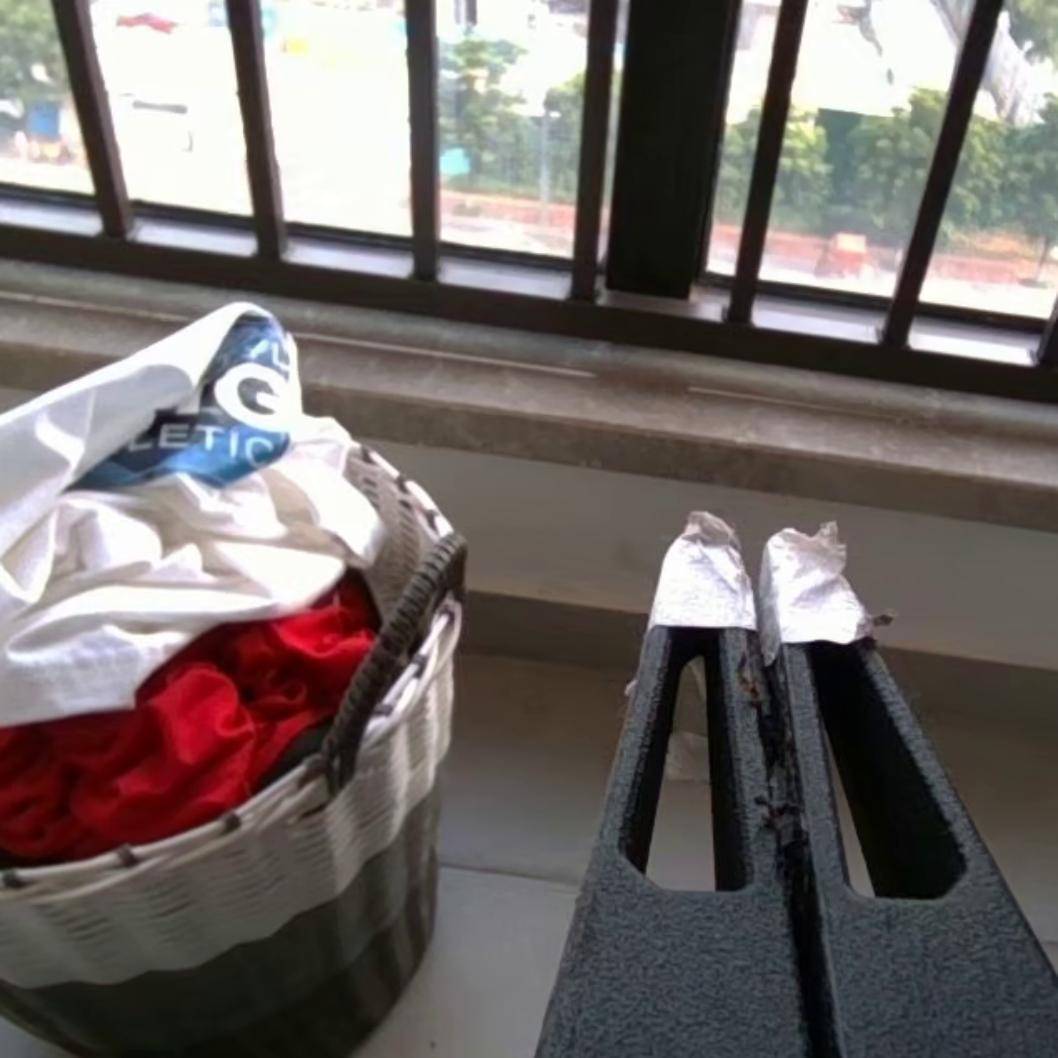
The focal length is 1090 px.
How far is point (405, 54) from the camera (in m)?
0.833
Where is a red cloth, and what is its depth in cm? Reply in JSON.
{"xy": [80, 785], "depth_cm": 46.8}
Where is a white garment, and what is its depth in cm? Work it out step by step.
Location: (14, 585)
Edge pixels: (25, 405), (140, 682)
Apparent size = √((140 - 25)² + (682 - 405)²) = 300 px
Actual size ≈ 13.6 cm
Depth = focal length × actual size / apparent size = 1090 × 13.6 / 300 = 49.4 cm
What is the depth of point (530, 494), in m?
0.917
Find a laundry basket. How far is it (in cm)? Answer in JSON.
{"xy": [199, 955], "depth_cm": 53.1}
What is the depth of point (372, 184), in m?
0.909
